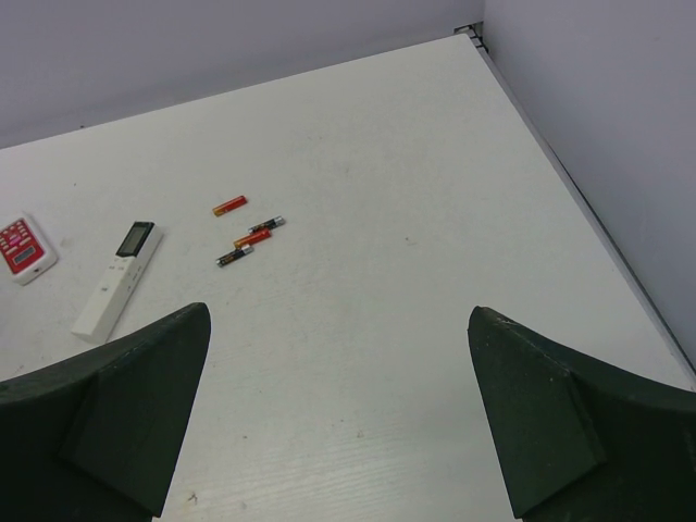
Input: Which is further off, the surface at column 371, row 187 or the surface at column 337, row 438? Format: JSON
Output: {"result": "surface at column 371, row 187"}
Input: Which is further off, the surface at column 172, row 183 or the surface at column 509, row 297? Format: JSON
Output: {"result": "surface at column 172, row 183"}
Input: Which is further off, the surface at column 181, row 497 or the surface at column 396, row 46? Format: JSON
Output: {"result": "surface at column 396, row 46"}
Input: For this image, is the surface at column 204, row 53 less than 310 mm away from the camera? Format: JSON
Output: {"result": false}
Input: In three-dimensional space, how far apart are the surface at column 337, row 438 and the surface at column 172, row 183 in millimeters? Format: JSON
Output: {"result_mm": 410}
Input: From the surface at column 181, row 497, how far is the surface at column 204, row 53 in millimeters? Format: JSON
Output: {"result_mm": 617}
